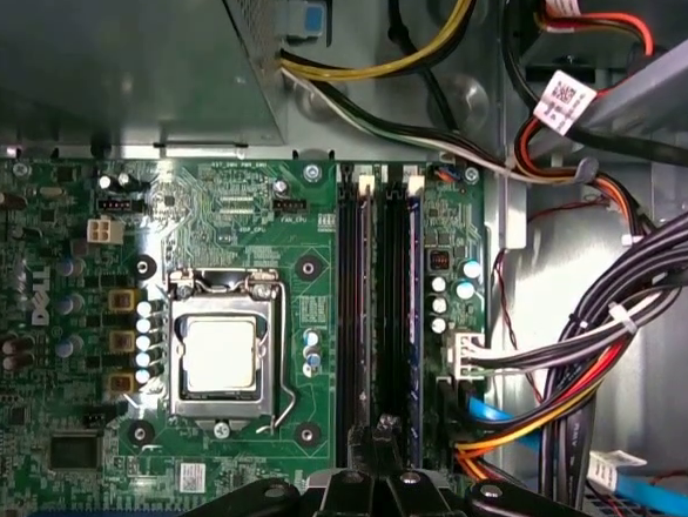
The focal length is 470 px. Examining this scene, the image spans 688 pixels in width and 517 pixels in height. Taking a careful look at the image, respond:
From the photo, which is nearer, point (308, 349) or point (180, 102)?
point (180, 102)

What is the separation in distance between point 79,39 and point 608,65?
219 millimetres

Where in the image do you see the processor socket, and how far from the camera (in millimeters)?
(220, 357), 204 millimeters

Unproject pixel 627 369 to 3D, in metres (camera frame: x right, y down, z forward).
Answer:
(0.142, 0.056, 0.231)

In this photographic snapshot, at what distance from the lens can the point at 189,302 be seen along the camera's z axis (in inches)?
8.08

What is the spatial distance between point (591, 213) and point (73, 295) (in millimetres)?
251

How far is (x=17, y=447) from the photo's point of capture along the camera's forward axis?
0.678 ft

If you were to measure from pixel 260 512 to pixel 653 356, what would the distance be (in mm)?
223

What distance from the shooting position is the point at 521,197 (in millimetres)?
220

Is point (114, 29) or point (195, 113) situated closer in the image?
point (114, 29)

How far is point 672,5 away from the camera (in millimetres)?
170

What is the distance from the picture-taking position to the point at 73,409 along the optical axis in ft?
0.682

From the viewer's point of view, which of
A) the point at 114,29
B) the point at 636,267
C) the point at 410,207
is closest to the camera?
the point at 114,29

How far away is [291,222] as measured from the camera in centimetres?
21.3

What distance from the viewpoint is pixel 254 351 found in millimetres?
205

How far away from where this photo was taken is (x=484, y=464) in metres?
0.179

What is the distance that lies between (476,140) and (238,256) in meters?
0.126

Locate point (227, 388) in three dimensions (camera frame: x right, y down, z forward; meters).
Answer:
(-0.052, 0.057, 0.205)
